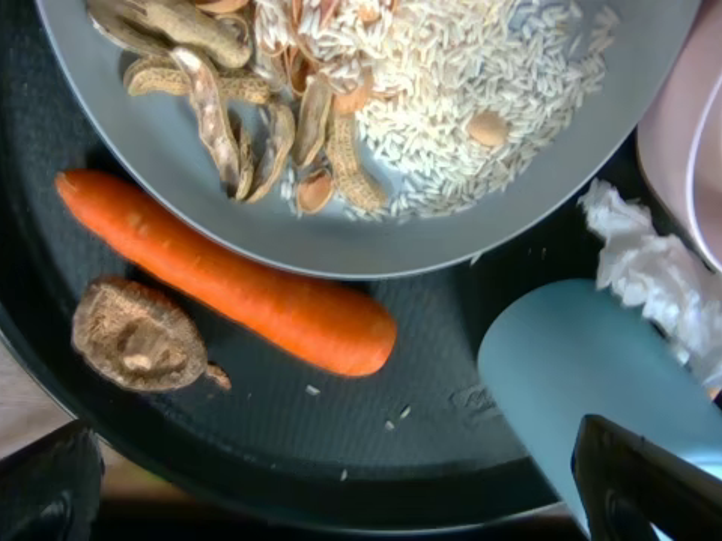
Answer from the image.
What is the distance between the camera and the surface at column 656, row 313? [centimeters]
approximately 17.5 centimetres

I'm wondering how far the surface at column 274, row 347 is from the surface at column 513, row 317. [centimeters]
approximately 10.5 centimetres

What's the distance to the surface at column 312, row 287 from the camera position? [centimeters]
approximately 17.6 centimetres

Which one is farther, camera-wise: the surface at column 630, row 230 or the surface at column 176, row 432?
the surface at column 176, row 432

Range to the surface at column 513, row 317? [centimeters]
approximately 21.4 centimetres

depth of the surface at column 540, row 356
[centimeters]
approximately 19.5 centimetres

Camera distance of the surface at column 274, row 347? [centimeters]
approximately 21.4 centimetres

